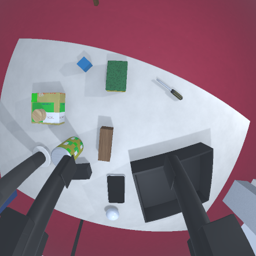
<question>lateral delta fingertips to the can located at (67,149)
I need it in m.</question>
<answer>left by 0.153 m</answer>
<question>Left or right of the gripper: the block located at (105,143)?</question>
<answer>left</answer>
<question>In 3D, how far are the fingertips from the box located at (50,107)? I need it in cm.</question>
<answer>approx. 34.5 cm</answer>
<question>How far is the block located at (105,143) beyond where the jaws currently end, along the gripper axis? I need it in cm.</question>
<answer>approx. 23.9 cm</answer>
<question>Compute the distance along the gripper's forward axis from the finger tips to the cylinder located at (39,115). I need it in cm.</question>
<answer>approx. 21.7 cm</answer>
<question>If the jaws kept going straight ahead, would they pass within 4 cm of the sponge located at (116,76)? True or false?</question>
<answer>false</answer>
